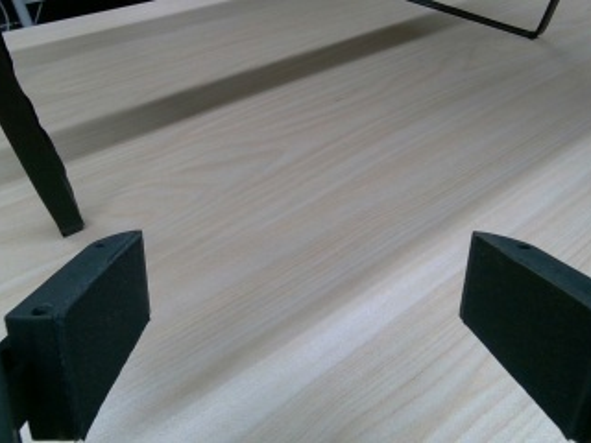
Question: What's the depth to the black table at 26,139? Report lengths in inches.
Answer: 6.5 in from the camera.

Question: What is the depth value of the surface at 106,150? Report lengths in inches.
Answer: 10.2 in.

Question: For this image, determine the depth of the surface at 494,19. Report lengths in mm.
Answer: 431 mm from the camera.

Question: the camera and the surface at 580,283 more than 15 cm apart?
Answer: No

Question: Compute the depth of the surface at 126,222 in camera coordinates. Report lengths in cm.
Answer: About 21.5 cm.

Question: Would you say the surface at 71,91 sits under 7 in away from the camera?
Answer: No

